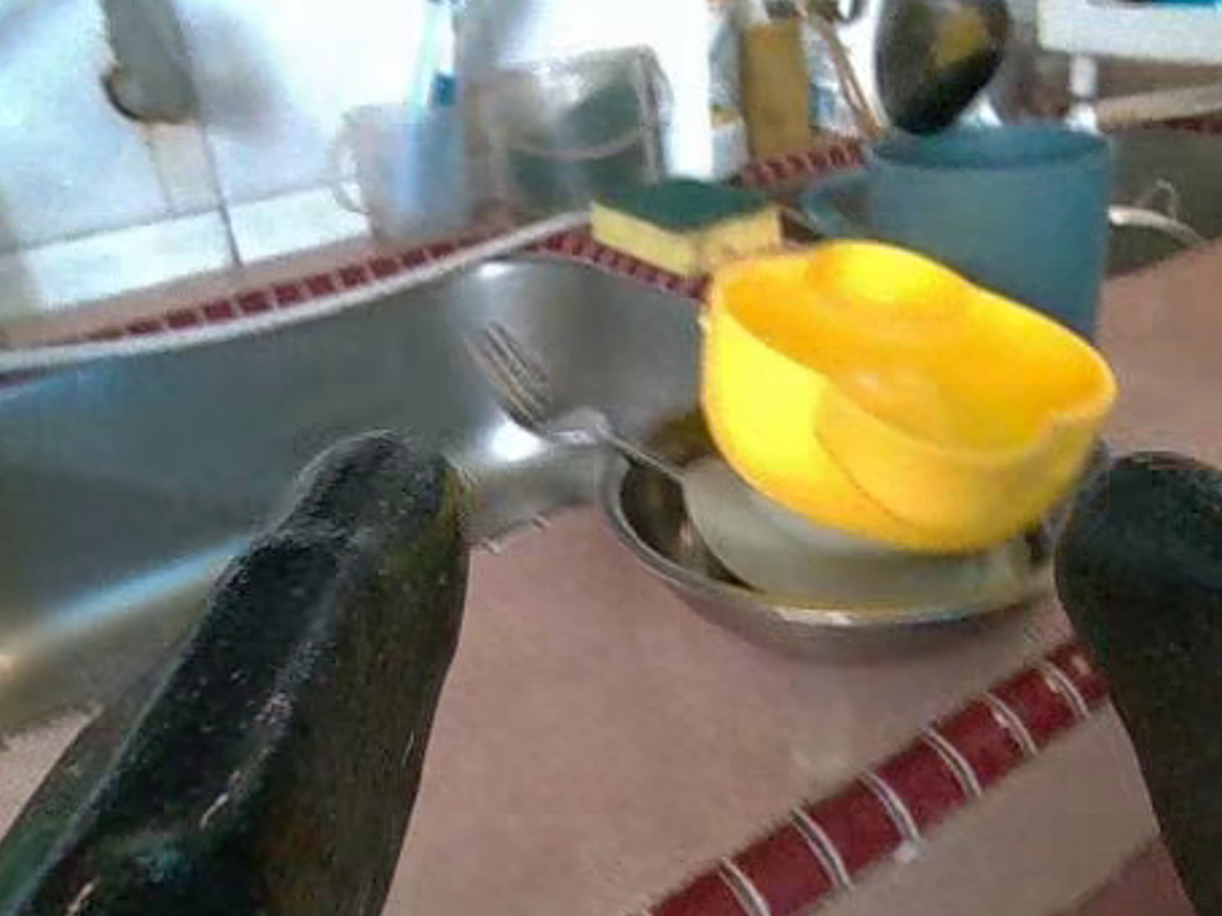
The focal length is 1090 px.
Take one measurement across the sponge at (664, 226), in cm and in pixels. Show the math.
True size: about 11.1 cm
Opposite edges: (592, 226), (780, 226)
Size in pixels = 780 - 592 = 188 px
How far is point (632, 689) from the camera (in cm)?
27.9
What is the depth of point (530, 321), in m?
0.67
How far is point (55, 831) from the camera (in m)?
0.06
